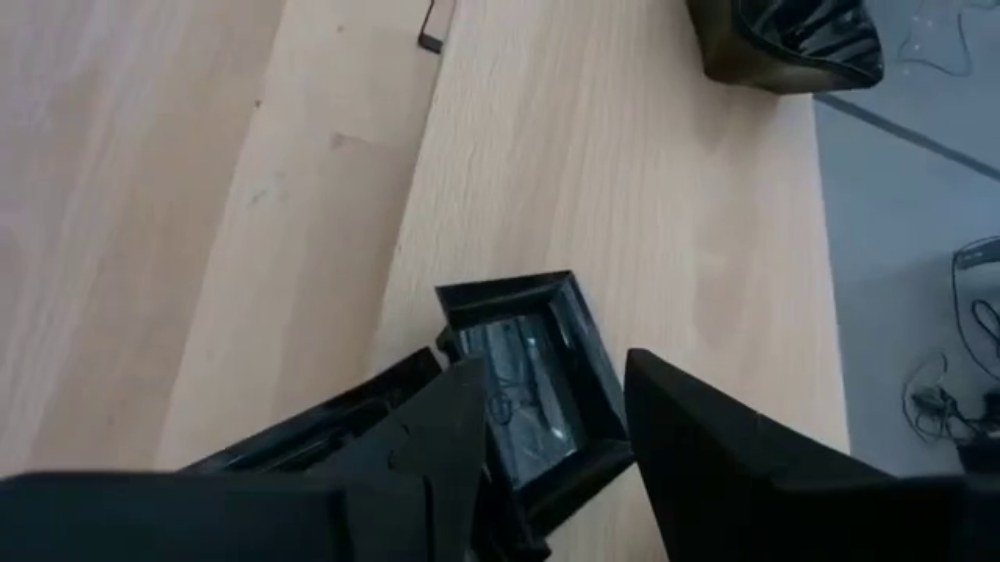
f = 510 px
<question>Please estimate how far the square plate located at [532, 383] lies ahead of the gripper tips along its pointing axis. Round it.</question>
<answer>0.03 m from the fingertips.</answer>
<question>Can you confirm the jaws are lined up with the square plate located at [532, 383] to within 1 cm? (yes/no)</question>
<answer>No</answer>
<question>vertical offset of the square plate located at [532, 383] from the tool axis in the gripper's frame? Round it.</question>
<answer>Move 0.02 m down.</answer>
